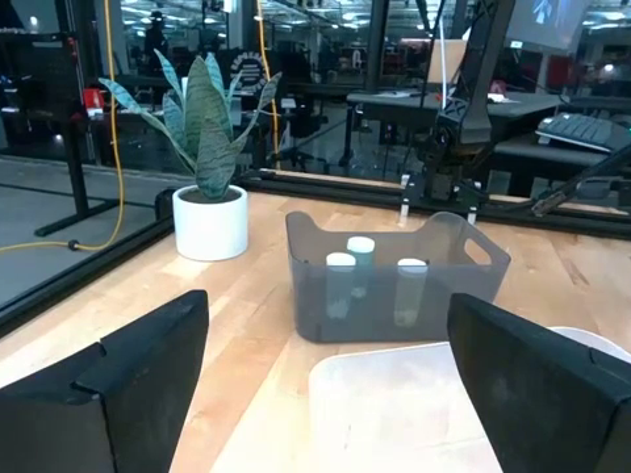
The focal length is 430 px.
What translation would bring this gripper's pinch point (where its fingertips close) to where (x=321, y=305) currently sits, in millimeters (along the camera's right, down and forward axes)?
(1, 40, 263)

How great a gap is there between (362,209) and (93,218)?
245.6 centimetres

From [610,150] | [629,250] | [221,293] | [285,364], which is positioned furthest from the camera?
[610,150]

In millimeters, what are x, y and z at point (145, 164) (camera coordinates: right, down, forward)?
(-1429, -601, 3489)

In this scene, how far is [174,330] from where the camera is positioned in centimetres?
8.2

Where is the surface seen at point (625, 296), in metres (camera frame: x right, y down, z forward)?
(0.352, 0.068, 0.500)

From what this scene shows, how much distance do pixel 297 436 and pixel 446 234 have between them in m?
0.30

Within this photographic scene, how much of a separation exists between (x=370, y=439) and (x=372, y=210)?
50.1 cm

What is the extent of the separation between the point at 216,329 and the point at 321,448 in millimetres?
168

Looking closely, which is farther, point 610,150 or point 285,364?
point 610,150

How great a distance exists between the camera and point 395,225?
692 mm

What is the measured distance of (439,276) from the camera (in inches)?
14.84

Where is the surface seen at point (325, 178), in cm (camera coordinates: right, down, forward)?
(1.9, -12.2, 89.0)

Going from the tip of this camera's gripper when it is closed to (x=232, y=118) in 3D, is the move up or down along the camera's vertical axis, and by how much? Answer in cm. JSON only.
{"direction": "up", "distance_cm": 15.5}

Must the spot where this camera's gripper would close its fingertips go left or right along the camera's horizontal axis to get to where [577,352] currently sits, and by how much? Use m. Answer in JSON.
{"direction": "right", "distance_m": 0.040}

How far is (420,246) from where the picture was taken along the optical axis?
52.0cm

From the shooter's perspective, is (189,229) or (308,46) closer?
(189,229)

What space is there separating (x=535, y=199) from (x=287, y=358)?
0.56m

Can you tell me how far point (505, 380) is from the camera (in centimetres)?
8.3

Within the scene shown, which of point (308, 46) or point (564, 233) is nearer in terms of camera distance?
point (564, 233)

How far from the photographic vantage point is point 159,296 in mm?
451

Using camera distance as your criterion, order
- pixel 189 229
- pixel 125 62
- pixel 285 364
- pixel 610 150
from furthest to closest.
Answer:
pixel 125 62
pixel 610 150
pixel 189 229
pixel 285 364

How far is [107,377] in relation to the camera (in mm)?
61

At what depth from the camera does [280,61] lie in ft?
9.32

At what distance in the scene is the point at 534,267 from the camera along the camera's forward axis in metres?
0.56

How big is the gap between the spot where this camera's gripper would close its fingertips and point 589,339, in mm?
255

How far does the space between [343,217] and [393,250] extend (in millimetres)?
209
